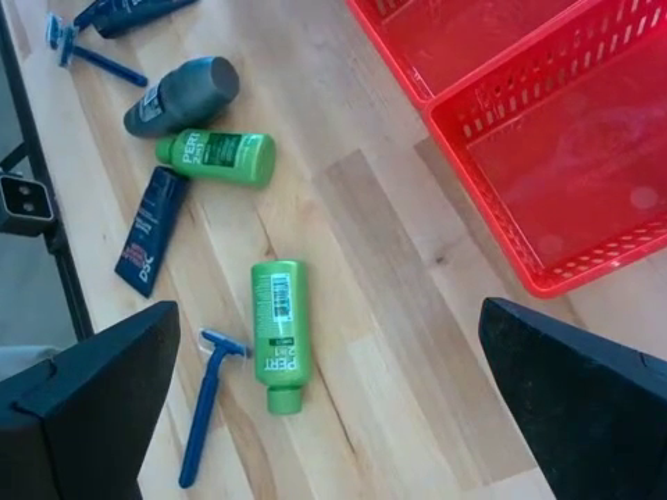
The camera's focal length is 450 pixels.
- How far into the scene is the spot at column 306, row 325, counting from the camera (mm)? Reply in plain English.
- In camera coordinates, the spot at column 306, row 325 has a depth of 295 mm.
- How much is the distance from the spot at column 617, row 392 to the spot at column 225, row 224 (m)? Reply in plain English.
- A string stretched from the spot at column 617, row 392 to the spot at column 225, row 224 would measure 0.302 m.
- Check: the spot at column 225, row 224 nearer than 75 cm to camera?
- yes
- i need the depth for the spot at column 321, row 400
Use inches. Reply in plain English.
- The distance between the lens and the spot at column 321, row 400 is 11.8 in.
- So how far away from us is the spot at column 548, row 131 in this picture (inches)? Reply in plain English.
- The spot at column 548, row 131 lies at roughly 10.6 in from the camera.
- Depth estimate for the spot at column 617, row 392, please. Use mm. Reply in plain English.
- The z-distance from the camera to the spot at column 617, row 392 is 72 mm.
